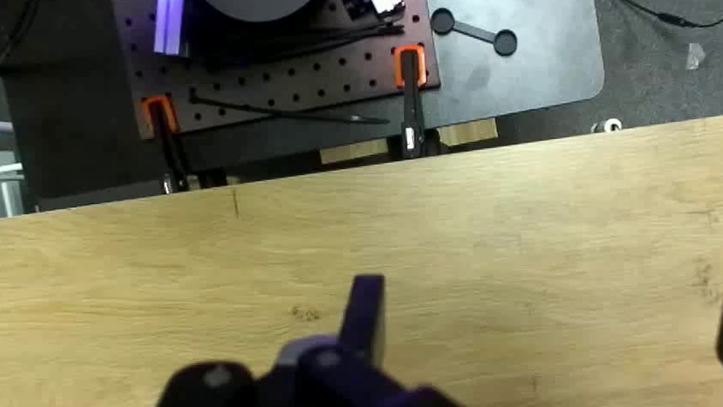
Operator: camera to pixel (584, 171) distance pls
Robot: 19.4 in
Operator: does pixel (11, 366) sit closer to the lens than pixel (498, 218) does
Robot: no
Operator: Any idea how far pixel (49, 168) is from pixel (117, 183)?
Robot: 3.0 in
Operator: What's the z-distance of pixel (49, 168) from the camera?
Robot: 27.4 in
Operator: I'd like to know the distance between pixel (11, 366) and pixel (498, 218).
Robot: 18.2 in
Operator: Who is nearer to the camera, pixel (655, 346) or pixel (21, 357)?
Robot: pixel (655, 346)
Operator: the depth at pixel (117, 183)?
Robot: 26.9 in
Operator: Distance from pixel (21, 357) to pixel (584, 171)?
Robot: 20.7 in
